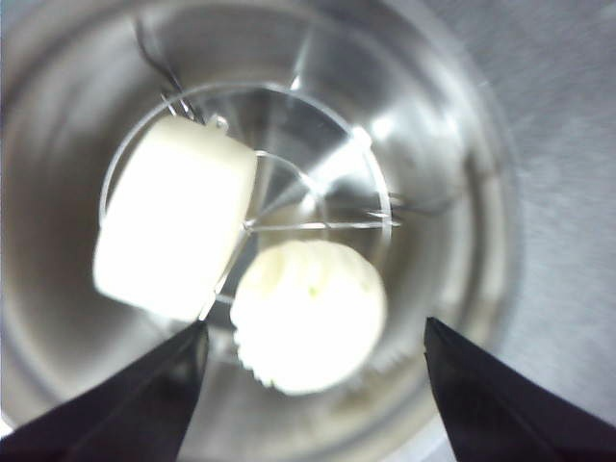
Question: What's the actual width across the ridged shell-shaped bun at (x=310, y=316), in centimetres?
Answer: I'd put it at 5.2cm.

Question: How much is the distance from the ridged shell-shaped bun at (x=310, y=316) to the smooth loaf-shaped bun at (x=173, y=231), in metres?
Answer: Just about 0.050m.

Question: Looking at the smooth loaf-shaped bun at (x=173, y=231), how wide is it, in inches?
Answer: Around 1.6in across.

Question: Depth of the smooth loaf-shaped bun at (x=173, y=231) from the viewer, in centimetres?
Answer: That's 13.2cm.

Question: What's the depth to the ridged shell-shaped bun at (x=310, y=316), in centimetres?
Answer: Somewhere near 13.7cm.

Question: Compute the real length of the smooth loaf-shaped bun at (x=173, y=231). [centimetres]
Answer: I make the smooth loaf-shaped bun at (x=173, y=231) about 6.4cm.

